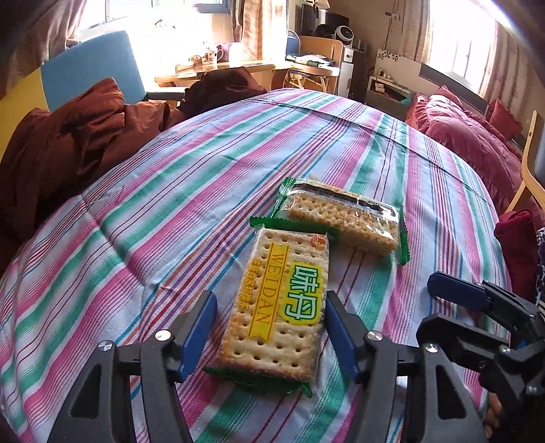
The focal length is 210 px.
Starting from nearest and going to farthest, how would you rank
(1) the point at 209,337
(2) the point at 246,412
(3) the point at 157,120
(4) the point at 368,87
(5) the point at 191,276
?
(2) the point at 246,412 → (1) the point at 209,337 → (5) the point at 191,276 → (3) the point at 157,120 → (4) the point at 368,87

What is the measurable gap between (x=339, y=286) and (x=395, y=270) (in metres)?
0.048

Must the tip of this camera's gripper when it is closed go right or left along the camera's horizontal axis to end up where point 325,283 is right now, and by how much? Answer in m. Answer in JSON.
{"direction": "right", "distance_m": 0.032}

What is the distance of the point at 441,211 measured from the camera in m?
0.176

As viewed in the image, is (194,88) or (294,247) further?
(194,88)

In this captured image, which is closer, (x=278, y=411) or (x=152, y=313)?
(x=278, y=411)

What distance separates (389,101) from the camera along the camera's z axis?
1651 mm

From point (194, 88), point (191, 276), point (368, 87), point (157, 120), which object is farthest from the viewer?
point (368, 87)

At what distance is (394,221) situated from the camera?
0.139m

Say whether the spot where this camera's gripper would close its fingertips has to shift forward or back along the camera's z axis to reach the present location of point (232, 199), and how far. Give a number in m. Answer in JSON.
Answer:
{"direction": "forward", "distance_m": 0.044}

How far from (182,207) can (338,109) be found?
361mm

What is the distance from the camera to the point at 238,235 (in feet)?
0.498

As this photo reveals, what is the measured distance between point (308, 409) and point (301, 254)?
9.0 centimetres

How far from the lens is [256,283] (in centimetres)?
11.1

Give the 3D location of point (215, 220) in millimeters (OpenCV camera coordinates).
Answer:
(-41, -13, 160)

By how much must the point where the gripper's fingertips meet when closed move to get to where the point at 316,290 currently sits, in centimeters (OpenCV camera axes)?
(2.6, -0.7, -2.3)

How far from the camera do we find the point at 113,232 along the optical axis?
148 mm

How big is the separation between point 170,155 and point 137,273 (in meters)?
0.156

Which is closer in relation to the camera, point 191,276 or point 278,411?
point 278,411

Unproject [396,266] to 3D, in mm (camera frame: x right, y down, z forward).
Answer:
(96, 21, 134)

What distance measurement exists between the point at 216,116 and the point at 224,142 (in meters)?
0.101

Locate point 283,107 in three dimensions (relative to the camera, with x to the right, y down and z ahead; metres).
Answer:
(0.028, -0.236, 0.325)

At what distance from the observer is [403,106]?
1.576 meters

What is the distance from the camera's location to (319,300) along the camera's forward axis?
4.09 inches

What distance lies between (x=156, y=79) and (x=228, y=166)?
3.452ft

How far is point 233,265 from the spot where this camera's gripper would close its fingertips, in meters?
0.029

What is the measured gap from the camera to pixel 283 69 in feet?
2.564
